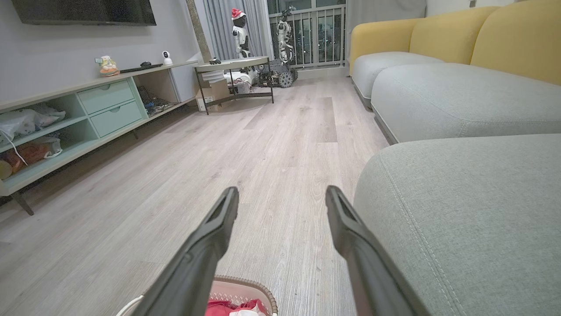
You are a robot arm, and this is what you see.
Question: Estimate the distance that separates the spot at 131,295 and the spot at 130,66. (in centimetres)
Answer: 218.4 cm.

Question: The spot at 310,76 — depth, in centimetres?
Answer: 385.2 cm.

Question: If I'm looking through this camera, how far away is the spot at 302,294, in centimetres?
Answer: 58.9 cm.

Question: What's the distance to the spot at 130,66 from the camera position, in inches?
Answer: 82.0 in.

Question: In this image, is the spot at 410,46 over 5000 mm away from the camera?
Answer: No.

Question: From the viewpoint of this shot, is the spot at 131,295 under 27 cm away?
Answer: No.

